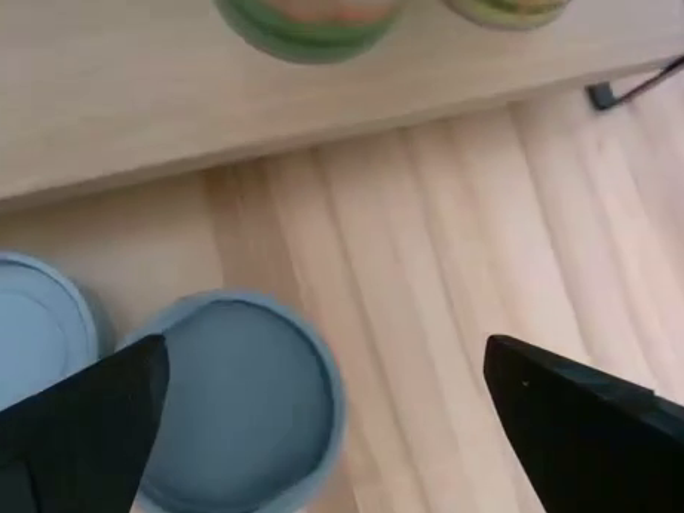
(1) Suppose you drive the end effector forward by 2 centimetres. Would you still come up short of the silvery-topped can located at (303, 30)? Answer yes or no.
Solution: yes
(2) how far sideways is the silvery-topped can located at (303, 30) from the tool tip
[centimeters]
Solution: left 0.6
